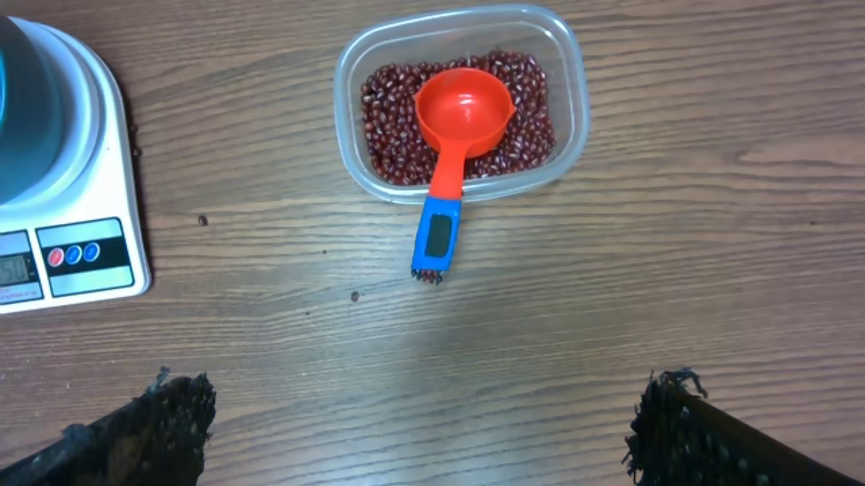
To be in line with the scale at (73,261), the fingertips should slide 279 mm to the left.
The distance from the camera to the bowl at (439,35) is 289 mm.
Relative to my fingers, the scoop at (464,103) is on my right.
The sideways and vertical offset from the gripper's axis to the bowl at (439,35) is 6 mm to the right and 75 mm up.
